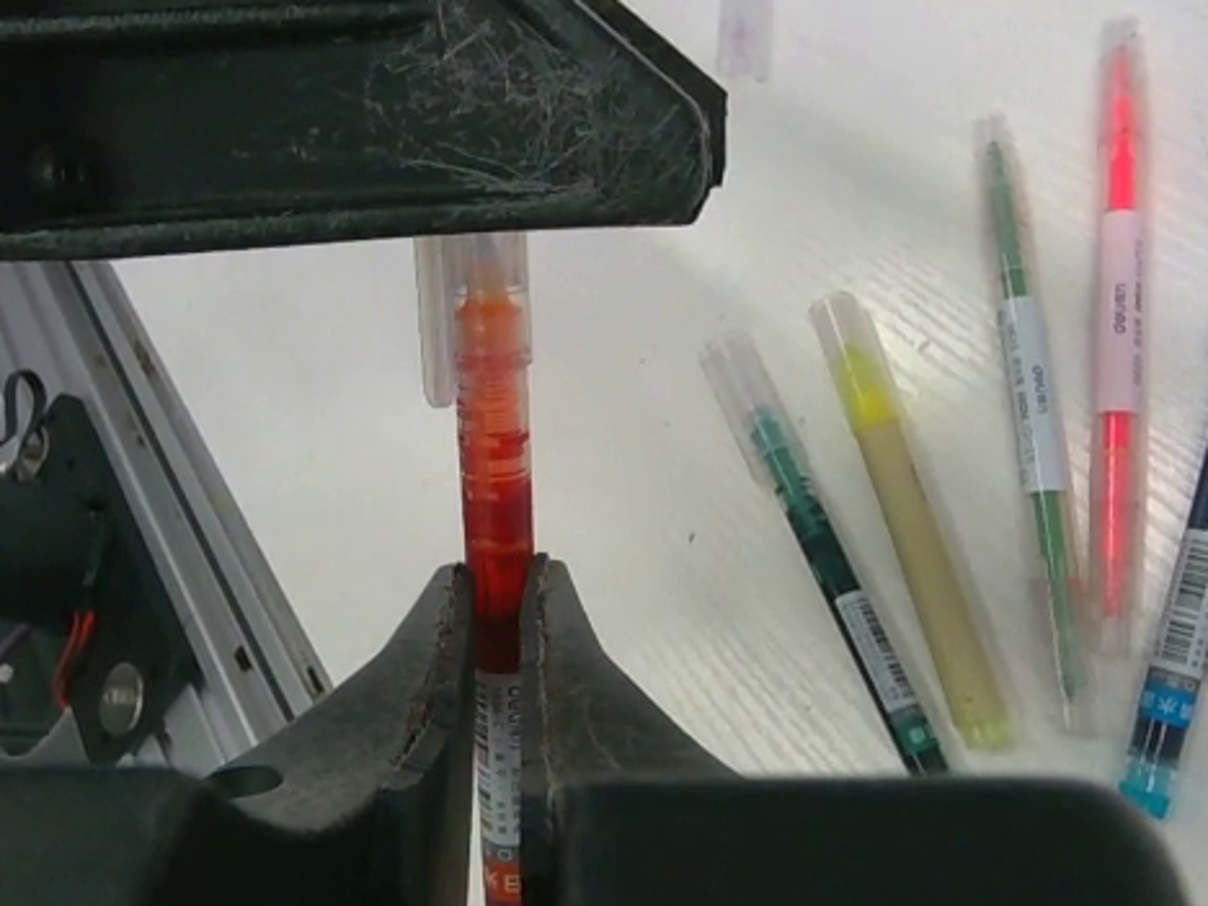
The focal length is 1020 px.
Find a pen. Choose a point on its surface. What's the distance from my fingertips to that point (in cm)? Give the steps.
Where the fingertips would meet: at (505, 584), depth ≈ 14.9 cm
Pen: at (850, 336), depth ≈ 27.2 cm
Ahead = object depth - fingertip depth = 27.2 - 14.9 = 12.3 cm
Right of the fingertips ≈ 8.8 cm
Down from the fingertips ≈ -5.0 cm
Straight-line distance = √(ahead² + right² + down²) = √(12.3² + 8.8² + (-5.0)²) = 15.9 cm
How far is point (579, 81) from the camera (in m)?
0.112
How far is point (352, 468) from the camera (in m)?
0.386
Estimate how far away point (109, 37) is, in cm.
11.1
